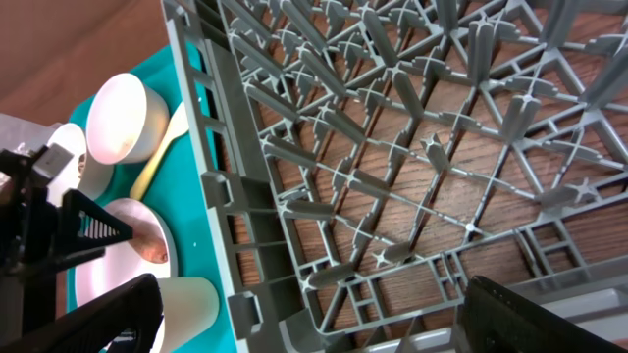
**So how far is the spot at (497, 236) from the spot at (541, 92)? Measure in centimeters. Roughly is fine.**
My estimate is 11 cm.

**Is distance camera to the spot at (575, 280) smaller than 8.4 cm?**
nope

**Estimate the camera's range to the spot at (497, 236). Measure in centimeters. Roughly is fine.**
Approximately 23 cm.

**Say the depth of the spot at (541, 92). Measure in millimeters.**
Approximately 224 mm.

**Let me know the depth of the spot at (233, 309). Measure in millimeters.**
About 223 mm.

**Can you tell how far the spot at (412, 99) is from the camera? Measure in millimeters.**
230 mm.

